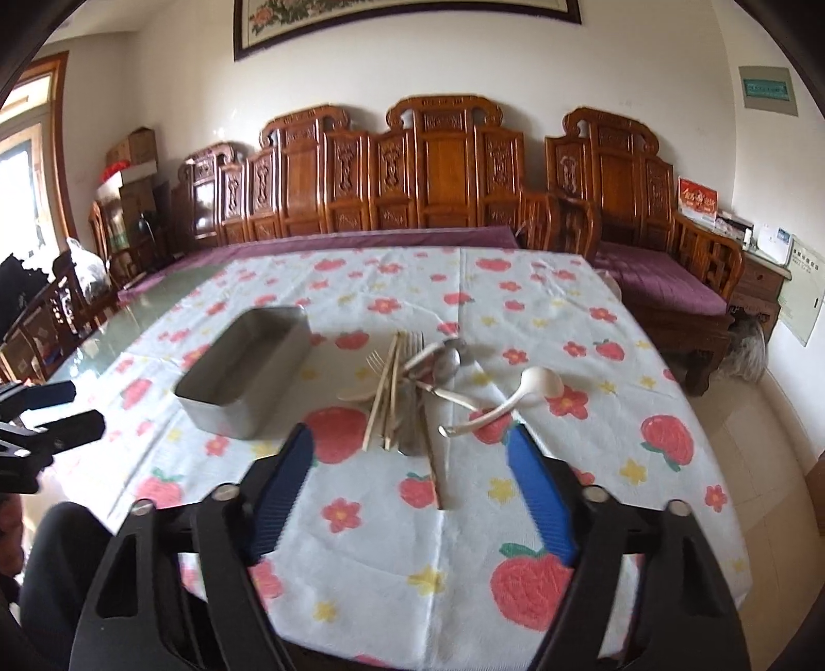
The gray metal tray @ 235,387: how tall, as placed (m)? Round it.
0.05 metres
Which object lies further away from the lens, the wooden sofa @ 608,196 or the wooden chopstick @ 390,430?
The wooden sofa
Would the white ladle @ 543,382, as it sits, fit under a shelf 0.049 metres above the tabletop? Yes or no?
Yes
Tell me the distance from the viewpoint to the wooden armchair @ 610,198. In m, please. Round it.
1.12 metres
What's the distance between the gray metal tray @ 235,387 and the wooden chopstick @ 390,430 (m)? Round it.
0.23 metres
